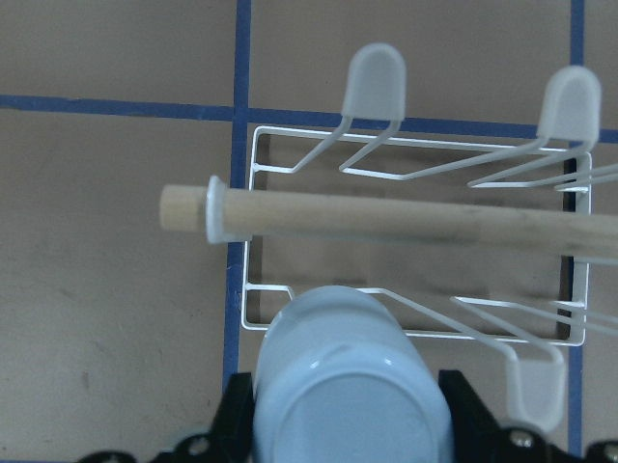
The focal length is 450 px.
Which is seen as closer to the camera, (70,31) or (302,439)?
(302,439)

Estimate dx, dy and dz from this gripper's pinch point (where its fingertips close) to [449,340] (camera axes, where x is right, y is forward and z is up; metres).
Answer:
(0.082, 0.144, -0.016)

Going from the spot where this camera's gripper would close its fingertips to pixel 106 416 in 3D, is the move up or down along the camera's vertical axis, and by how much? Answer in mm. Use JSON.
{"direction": "down", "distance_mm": 63}

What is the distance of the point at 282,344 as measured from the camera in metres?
0.153

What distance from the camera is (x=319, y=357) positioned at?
131 millimetres

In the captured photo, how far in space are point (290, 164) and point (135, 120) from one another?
0.107m

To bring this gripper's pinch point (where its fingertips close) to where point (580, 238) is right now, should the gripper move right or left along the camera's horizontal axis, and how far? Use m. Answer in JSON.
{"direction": "right", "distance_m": 0.066}

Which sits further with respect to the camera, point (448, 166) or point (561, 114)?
point (448, 166)

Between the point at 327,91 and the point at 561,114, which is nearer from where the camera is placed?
the point at 561,114

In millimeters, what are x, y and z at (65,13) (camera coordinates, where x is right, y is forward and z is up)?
(-164, 299, 146)

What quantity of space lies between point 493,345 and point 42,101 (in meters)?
0.343

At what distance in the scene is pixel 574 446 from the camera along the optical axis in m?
0.306

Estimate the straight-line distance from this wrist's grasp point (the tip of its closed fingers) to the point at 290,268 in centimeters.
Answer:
14.6

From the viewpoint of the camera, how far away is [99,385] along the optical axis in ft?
0.959

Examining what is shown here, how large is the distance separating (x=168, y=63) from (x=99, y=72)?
4.6 cm

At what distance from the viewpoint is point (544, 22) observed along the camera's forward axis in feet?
1.028

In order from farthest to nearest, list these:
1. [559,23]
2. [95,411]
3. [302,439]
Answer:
[559,23], [95,411], [302,439]

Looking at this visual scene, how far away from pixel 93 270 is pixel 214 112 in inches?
5.19

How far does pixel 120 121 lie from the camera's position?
0.978 ft

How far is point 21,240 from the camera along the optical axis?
0.293m

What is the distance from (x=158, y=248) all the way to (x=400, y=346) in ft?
0.666

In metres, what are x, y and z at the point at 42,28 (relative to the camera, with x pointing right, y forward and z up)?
(-0.179, 0.298, 0.136)

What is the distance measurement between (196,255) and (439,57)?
0.701ft

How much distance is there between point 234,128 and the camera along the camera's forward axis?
301 mm

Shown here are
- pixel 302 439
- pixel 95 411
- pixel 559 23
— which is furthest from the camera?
pixel 559 23

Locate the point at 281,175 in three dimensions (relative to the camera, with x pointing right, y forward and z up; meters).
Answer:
(-0.020, 0.301, 0.038)

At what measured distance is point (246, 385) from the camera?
5.62 inches
